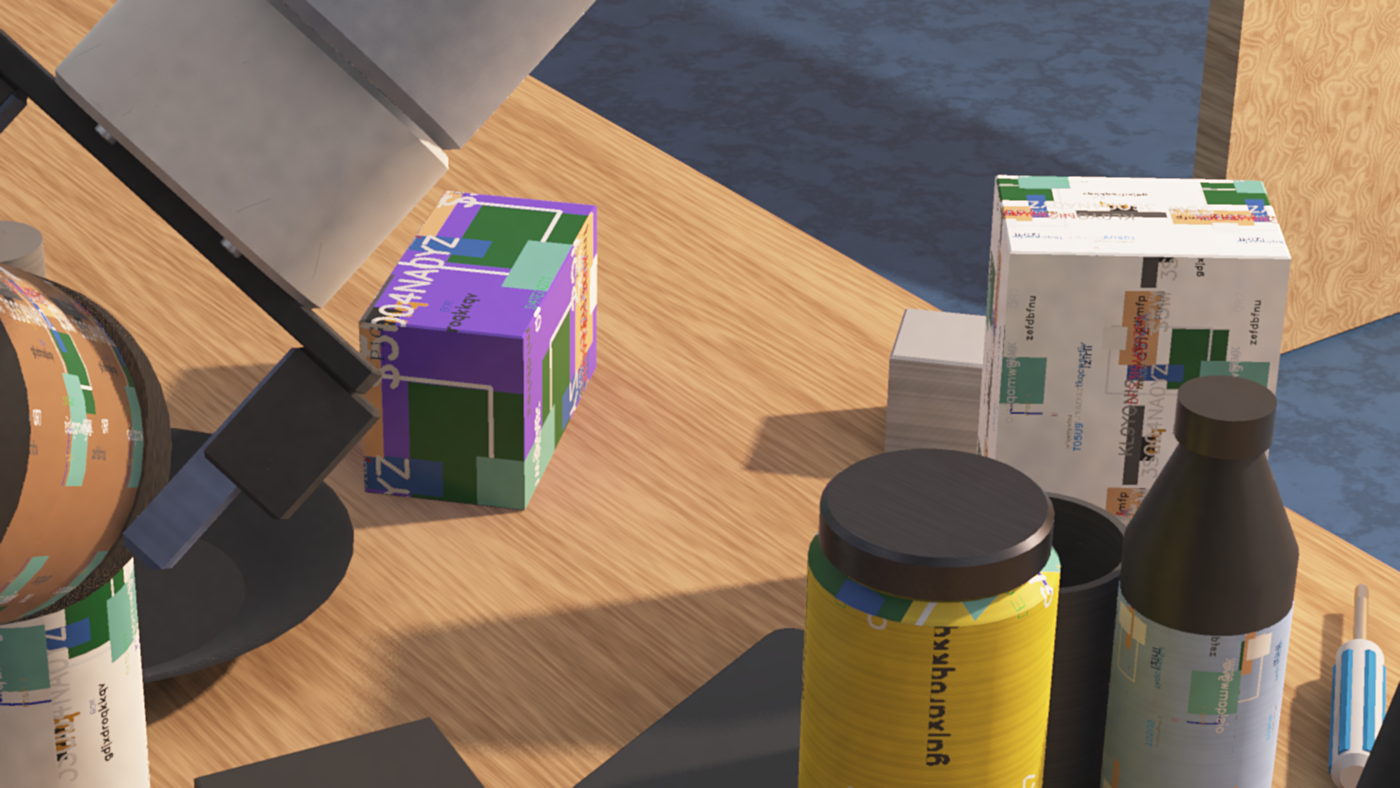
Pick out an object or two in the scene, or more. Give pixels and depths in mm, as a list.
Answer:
- block (935, 382): 1247 mm
- jar (928, 626): 902 mm

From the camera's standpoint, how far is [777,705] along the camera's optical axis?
1.09m

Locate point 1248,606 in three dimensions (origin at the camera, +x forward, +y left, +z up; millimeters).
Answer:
(957, -167, -65)

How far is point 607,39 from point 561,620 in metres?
2.41

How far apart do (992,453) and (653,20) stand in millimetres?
2491

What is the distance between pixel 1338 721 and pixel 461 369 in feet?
1.16

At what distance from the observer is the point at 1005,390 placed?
1.09m

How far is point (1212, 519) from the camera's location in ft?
3.12

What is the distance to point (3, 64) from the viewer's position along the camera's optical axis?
63.7 centimetres

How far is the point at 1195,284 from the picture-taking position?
107.4cm

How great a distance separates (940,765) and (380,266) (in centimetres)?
56.2

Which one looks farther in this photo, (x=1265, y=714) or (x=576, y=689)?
(x=576, y=689)

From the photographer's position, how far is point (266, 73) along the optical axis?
2.051 ft

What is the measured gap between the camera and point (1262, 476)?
955 mm

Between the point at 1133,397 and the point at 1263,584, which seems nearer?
the point at 1263,584

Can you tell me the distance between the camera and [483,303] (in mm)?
1212

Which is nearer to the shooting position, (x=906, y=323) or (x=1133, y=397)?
(x=1133, y=397)

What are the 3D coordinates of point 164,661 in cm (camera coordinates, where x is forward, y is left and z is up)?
(111.5, 19.0, -9.5)
